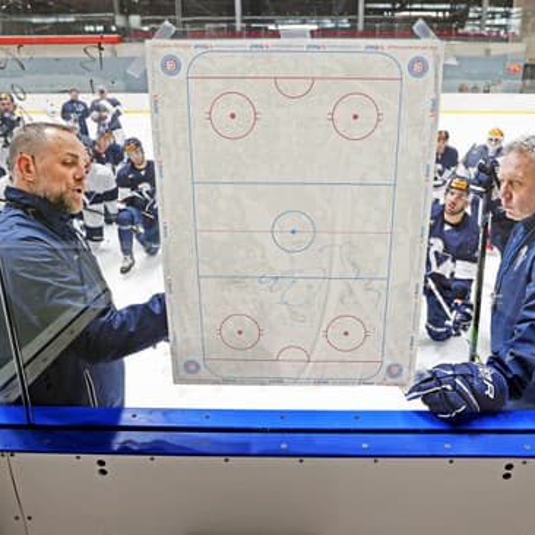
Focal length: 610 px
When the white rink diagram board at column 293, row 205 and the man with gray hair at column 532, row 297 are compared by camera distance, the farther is the man with gray hair.
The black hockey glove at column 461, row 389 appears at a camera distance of 155 centimetres.
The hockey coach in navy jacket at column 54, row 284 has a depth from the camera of 165 centimetres.
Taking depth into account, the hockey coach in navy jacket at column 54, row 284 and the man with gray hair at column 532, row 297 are 135 centimetres apart.
